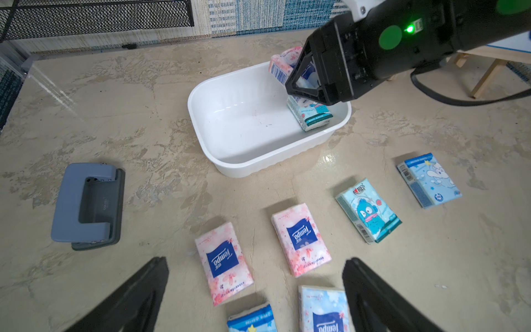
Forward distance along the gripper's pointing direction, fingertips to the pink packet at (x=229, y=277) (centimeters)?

7.2 cm.

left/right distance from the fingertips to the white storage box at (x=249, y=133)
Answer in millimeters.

13 mm to the left.

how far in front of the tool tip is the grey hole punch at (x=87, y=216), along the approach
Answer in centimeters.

13.3 cm.

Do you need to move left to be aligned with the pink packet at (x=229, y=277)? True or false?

True.

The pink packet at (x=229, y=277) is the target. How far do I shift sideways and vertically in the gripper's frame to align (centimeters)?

3.1 cm to the left, 12.1 cm down.

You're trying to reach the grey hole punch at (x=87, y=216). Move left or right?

Left.

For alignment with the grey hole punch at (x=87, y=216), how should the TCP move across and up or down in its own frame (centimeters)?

23.2 cm to the left, 9.1 cm down.

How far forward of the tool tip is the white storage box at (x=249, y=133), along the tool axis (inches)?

10.2 in.

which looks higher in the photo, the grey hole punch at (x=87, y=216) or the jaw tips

The grey hole punch at (x=87, y=216).

